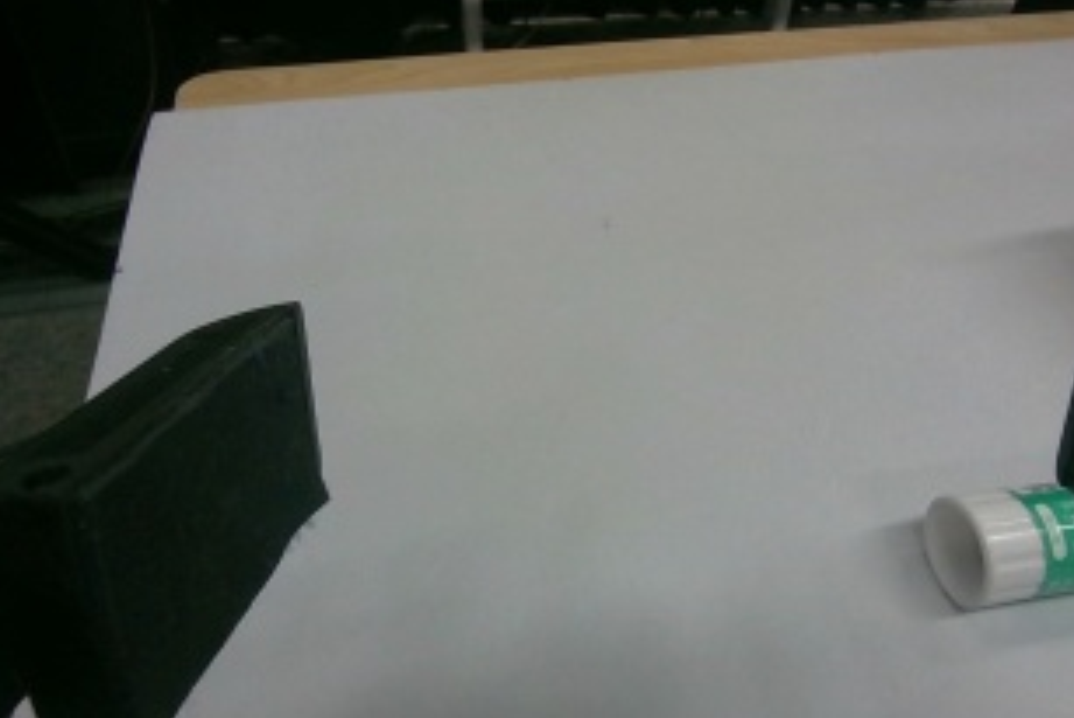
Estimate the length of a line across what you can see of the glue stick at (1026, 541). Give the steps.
Physical size ≈ 2.4 cm
Endpoints: (1018, 489), (1035, 596)
Size in pixels = sqrt((1035 - 1018)^2 + (596 - 489)^2) = 108 px
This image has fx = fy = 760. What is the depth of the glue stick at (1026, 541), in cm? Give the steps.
Distance = focal length * physical size / size in pixels = 760 * 2.4 / 108 = 16.9 cm
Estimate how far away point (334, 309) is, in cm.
25.4
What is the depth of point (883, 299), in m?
0.28
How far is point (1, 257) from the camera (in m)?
1.25
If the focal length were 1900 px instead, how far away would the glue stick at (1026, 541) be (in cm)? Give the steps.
Distance = focal length * physical size / size in pixels = 1900 * 2.4 / 108 = 42.2 cm
